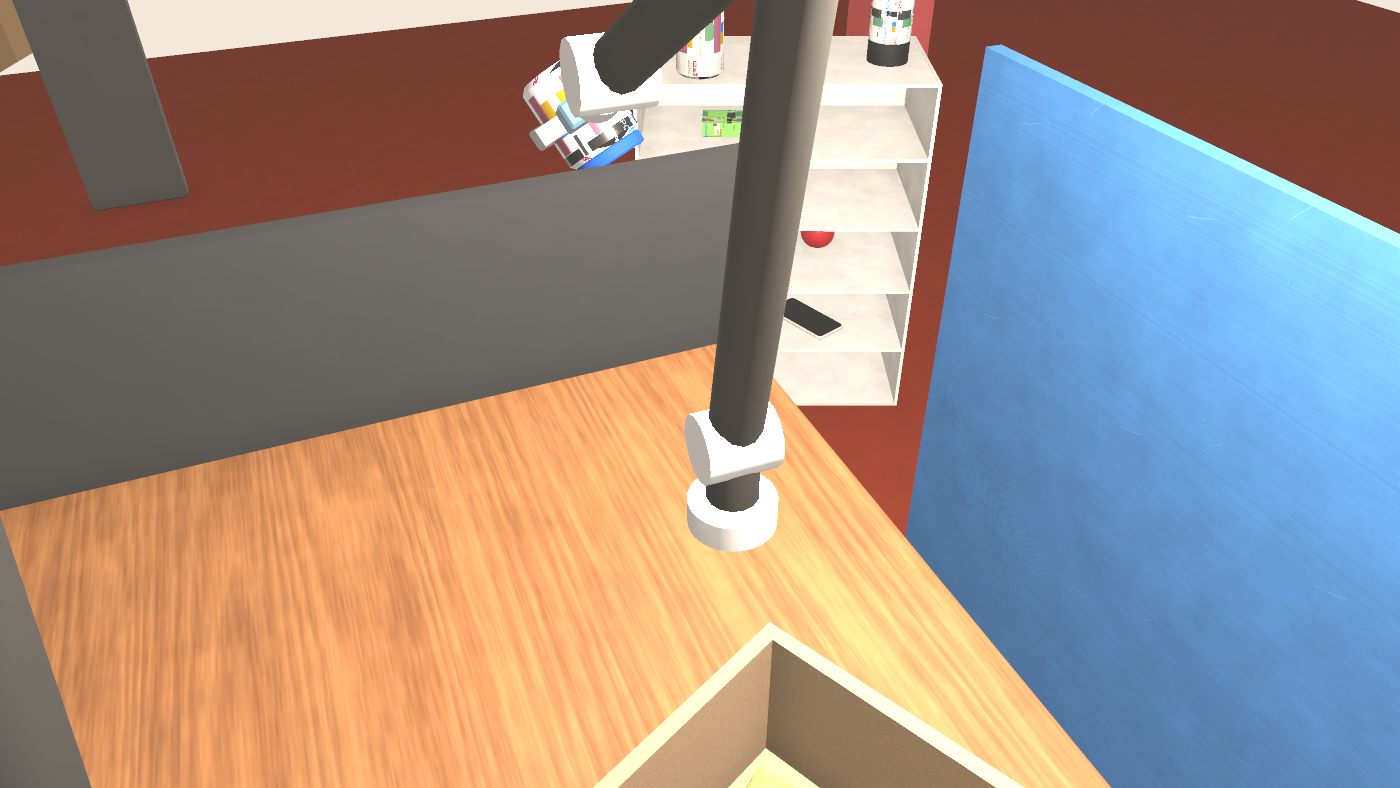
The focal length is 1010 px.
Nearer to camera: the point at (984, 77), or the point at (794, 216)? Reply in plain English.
The point at (794, 216), by the look of it.
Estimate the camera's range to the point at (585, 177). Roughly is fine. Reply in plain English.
The point at (585, 177) sits about 971 millimetres away.
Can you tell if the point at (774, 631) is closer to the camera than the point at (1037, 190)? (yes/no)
yes
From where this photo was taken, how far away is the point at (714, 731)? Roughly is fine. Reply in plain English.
640 millimetres.
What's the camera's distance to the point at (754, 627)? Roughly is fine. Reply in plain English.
Its depth is about 815 millimetres.
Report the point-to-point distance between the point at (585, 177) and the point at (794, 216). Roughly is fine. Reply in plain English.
Estimated: 362 millimetres.
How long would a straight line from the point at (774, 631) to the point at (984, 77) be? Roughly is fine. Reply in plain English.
Roughly 722 millimetres in a straight line.
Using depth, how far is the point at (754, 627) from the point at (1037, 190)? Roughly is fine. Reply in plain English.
Roughly 570 millimetres in a straight line.
